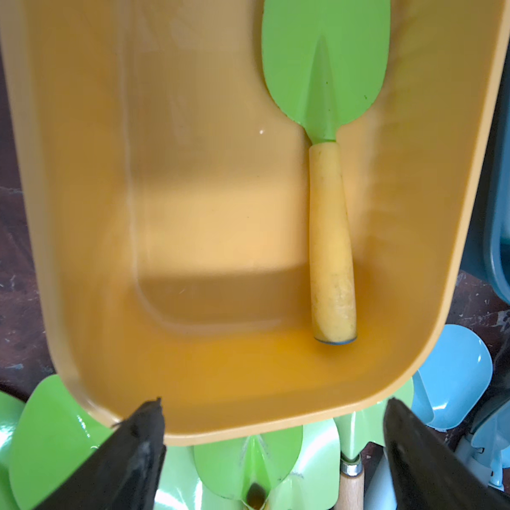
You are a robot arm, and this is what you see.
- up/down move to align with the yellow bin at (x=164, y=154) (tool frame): up: 6.5 cm
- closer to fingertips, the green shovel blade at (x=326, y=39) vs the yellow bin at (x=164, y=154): yellow bin
